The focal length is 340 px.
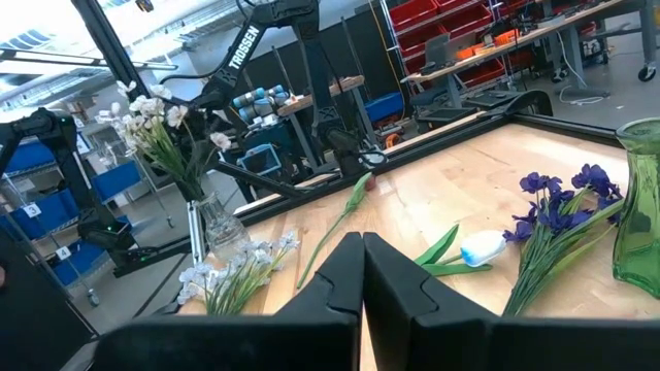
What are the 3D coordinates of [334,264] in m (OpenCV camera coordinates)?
(0.001, 0.018, 0.078)

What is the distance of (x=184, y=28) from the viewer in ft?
14.950

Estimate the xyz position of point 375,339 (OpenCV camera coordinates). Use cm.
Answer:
(1.2, 3.9, 8.5)

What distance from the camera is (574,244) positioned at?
1.014 ft

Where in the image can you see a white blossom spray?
(155,116)

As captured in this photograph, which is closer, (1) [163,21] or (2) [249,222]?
(2) [249,222]

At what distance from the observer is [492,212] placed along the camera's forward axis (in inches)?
17.30

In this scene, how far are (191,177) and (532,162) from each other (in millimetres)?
554

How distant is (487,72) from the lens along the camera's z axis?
359.0 centimetres

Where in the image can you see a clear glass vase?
(215, 232)

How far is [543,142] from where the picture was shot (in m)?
0.569

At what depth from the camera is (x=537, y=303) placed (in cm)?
28.5

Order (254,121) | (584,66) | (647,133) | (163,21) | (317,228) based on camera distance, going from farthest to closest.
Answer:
(163,21)
(584,66)
(254,121)
(317,228)
(647,133)

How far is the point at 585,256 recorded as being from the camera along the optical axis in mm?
312

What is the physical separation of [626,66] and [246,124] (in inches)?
144.04

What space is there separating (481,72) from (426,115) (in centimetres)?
157.9

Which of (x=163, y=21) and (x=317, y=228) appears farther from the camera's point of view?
(x=163, y=21)

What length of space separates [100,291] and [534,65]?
5.527m

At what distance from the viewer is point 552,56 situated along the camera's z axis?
3570mm
